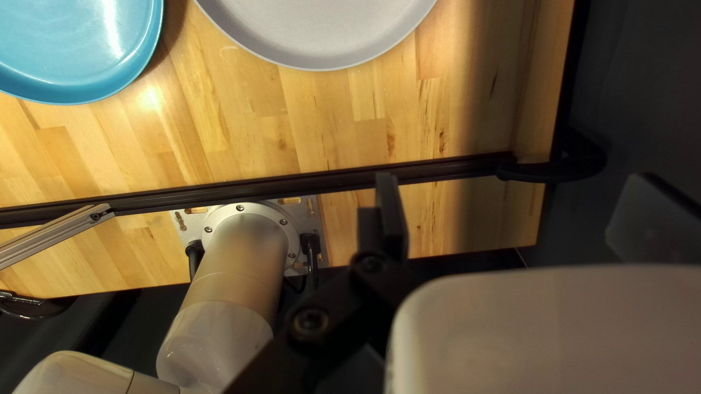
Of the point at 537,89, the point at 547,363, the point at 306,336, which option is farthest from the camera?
the point at 537,89

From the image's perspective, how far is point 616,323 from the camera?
67 millimetres

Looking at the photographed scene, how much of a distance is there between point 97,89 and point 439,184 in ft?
1.274

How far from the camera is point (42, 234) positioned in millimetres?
410

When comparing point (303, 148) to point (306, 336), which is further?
point (303, 148)

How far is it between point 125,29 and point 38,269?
1.244 ft

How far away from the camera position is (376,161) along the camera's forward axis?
0.461m

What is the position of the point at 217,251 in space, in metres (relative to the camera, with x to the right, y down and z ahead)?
(-0.139, 0.061, 0.417)

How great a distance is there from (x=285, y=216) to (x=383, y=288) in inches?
15.95

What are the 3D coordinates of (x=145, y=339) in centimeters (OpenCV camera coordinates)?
(-37.9, 27.3, 73.1)

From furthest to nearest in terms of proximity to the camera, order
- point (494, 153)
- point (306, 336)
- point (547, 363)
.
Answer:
point (494, 153)
point (306, 336)
point (547, 363)

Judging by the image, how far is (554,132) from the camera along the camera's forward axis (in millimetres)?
447

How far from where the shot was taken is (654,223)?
127 mm

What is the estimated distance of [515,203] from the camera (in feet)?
1.634

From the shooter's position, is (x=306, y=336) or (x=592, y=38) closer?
(x=306, y=336)

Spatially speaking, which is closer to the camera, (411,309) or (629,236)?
(411,309)

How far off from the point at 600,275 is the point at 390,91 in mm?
363

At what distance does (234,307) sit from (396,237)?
0.286 meters

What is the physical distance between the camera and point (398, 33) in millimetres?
373

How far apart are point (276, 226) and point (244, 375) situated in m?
0.398

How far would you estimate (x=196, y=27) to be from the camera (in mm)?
379

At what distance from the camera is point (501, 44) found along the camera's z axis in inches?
15.45

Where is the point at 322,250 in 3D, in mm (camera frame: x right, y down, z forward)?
(-33, 76, 529)
